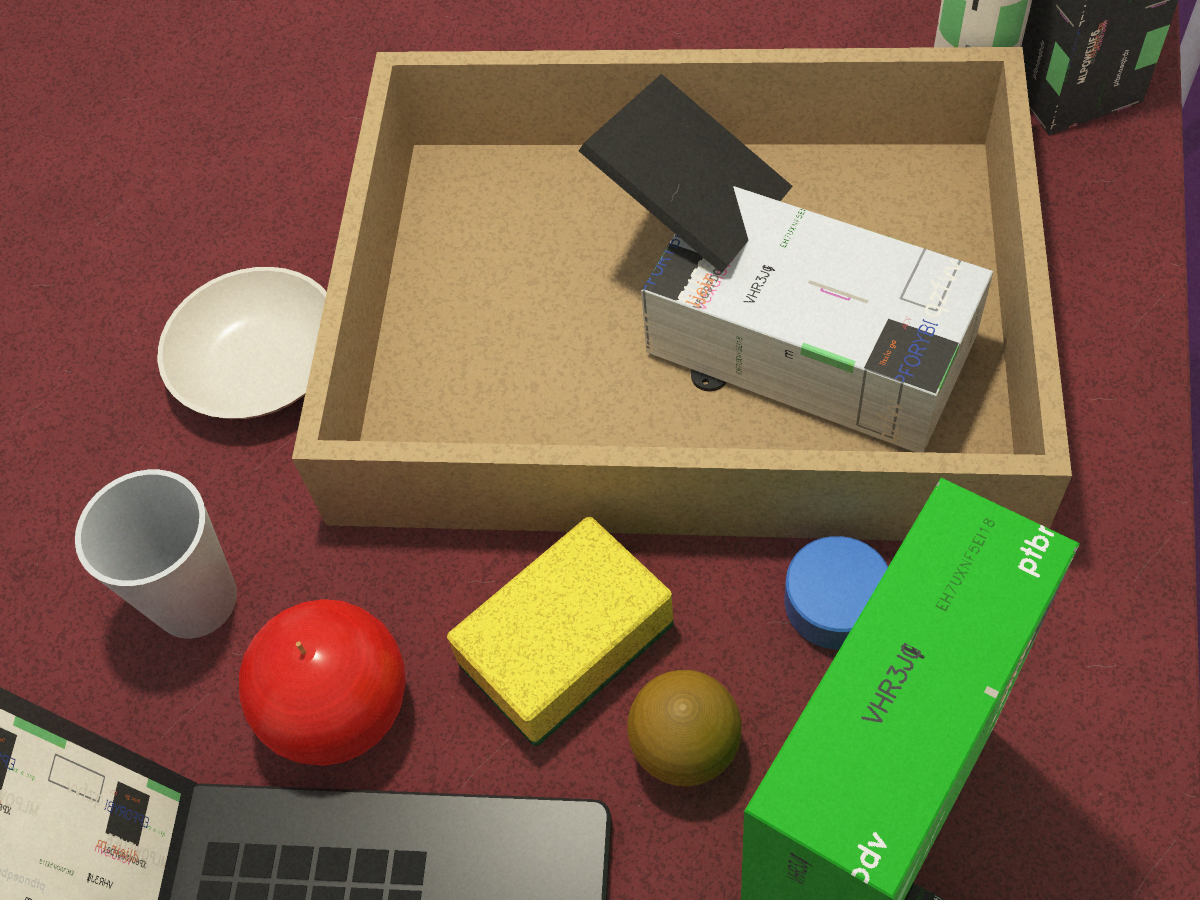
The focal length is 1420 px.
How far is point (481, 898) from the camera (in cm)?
68.4
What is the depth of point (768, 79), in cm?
88.1
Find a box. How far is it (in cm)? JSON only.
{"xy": [904, 706], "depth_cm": 51.4}
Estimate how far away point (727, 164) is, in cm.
83.8
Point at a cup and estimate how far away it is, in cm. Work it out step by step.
Pixel: (150, 542)
Edges: (96, 495), (235, 600)
Apparent size = √((235 − 96)² + (600 − 495)²) = 174 px
Real size ≈ 9.5 cm
Depth = focal length × real size / apparent size = 1420 × 9.5 / 174 = 77.5 cm
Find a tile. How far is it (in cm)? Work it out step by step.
Pixel: (683, 169)
Edges: (619, 112), (741, 215)
Apparent size = √((741 − 619)² + (215 − 112)²) = 160 px
Real size ≈ 9.2 cm
Depth = focal length × real size / apparent size = 1420 × 9.2 / 160 = 81.6 cm
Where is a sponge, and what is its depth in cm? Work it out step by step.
Pixel: (562, 629)
Edges: (486, 695), (637, 561)
Apparent size = √((637 − 486)² + (695 − 561)²) = 202 px
Real size ≈ 10.4 cm
Depth = focal length × real size / apparent size = 1420 × 10.4 / 202 = 73.1 cm
